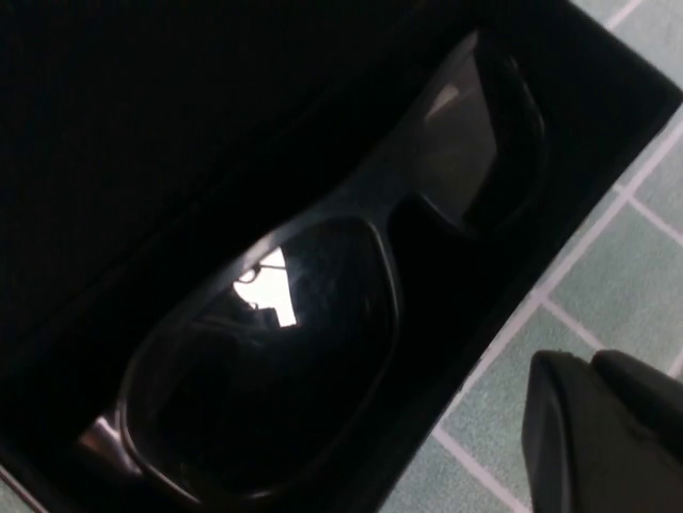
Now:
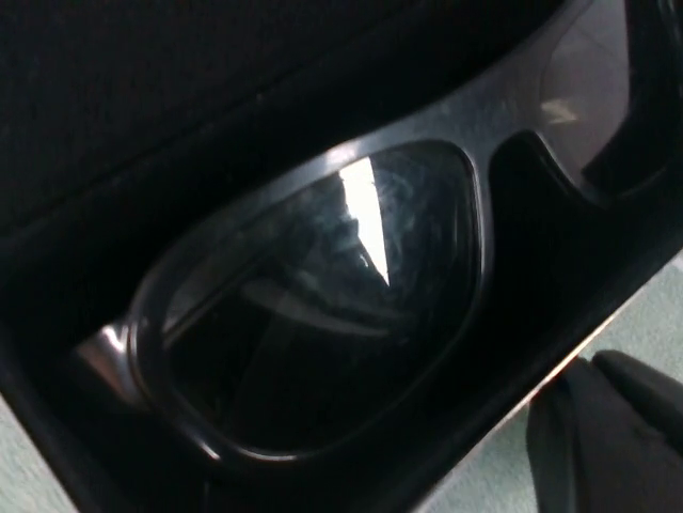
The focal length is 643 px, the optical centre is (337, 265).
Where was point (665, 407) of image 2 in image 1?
on the gripper
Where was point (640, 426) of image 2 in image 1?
on the gripper
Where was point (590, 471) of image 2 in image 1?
on the gripper
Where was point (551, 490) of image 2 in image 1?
on the gripper
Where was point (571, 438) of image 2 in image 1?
on the gripper
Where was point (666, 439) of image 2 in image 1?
on the gripper
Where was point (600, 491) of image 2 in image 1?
on the gripper
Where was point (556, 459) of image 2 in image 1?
on the gripper
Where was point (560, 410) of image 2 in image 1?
on the gripper
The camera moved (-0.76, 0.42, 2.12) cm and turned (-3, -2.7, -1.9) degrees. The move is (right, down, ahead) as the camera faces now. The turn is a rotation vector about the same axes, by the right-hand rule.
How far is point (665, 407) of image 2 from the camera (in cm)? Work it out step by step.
Match in image 1: it moves with the camera, so can't triangulate
Estimated depth ≈ 9.0 cm
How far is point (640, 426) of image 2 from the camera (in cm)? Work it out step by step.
Match in image 1: it moves with the camera, so can't triangulate
Estimated depth ≈ 8.6 cm
